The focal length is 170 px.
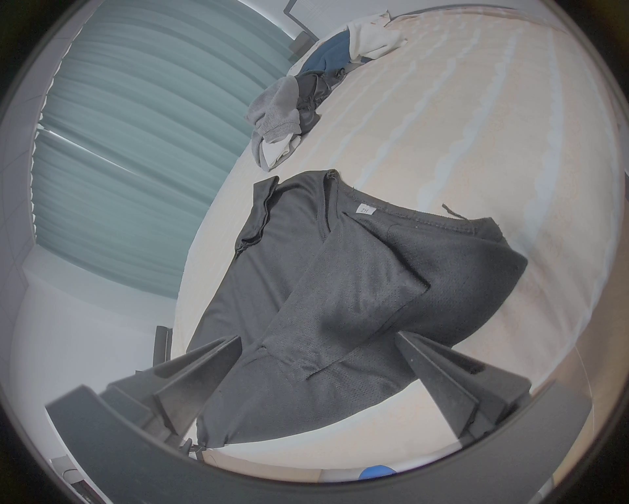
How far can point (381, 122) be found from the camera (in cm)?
18.1

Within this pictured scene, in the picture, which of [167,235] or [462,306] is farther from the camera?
[167,235]

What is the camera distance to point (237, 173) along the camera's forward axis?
79.8cm

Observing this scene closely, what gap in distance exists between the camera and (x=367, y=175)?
0.170 meters

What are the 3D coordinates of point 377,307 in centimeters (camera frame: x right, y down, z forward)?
(4.6, 4.0, 11.6)

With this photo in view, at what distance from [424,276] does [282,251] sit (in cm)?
17.1

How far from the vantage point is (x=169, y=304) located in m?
2.025

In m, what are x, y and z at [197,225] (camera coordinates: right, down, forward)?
(-1.231, -0.283, 1.571)

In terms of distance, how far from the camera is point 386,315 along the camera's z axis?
10.9cm

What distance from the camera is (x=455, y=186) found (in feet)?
0.334

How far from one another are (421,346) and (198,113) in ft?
5.738

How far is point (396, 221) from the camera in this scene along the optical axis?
0.419ft

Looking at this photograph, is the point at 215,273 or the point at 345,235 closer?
the point at 345,235

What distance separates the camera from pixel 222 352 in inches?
2.83

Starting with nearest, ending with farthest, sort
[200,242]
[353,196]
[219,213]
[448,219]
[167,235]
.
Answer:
[448,219] < [353,196] < [219,213] < [200,242] < [167,235]

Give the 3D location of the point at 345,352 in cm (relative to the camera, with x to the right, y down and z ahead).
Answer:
(2.4, 7.8, 12.0)

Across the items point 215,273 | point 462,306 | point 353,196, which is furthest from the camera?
point 215,273

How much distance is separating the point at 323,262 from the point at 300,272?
36 mm

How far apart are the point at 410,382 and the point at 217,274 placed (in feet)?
1.533

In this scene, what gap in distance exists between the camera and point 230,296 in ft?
0.974

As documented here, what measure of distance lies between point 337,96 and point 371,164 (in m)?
0.297

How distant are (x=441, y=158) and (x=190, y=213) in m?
1.934
